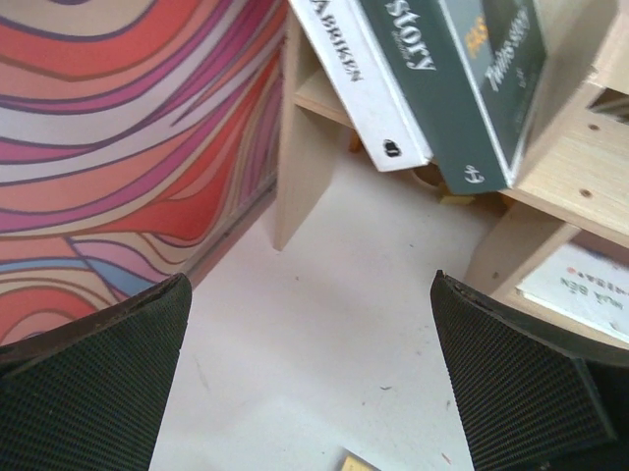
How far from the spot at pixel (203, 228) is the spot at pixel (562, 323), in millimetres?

452 mm

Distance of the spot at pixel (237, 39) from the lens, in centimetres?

42 cm

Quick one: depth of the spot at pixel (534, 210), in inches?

15 in

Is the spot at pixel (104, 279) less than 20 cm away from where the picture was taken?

no

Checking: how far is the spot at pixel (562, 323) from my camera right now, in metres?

0.36 m

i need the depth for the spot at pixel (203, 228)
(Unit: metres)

0.56 m

